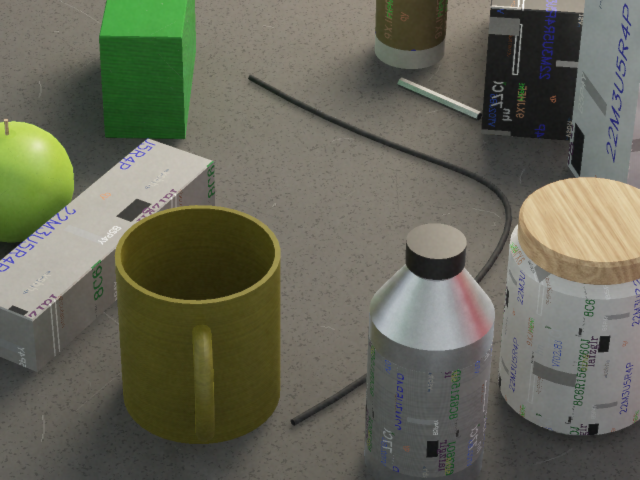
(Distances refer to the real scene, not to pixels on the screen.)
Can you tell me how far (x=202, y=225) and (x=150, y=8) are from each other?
0.258 m

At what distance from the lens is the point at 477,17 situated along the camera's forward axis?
1.436 m

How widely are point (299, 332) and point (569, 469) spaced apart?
18.6 centimetres

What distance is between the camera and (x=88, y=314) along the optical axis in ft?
3.709

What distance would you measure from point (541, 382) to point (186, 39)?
386 mm

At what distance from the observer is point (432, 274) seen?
95.6 cm

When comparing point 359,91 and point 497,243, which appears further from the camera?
point 359,91

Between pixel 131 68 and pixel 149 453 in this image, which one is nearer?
pixel 149 453

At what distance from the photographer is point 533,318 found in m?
1.025

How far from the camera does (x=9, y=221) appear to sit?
1.164 meters

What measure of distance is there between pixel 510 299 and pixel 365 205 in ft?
0.709

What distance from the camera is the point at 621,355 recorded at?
102.5 centimetres

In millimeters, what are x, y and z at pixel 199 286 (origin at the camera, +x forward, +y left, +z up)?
(1097, 68, -26)

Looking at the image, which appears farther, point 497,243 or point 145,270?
point 497,243

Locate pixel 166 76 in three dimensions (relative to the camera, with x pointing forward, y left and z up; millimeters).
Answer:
(1268, 100, 107)

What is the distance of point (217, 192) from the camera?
124.8 centimetres

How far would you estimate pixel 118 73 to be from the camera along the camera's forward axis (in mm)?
1267
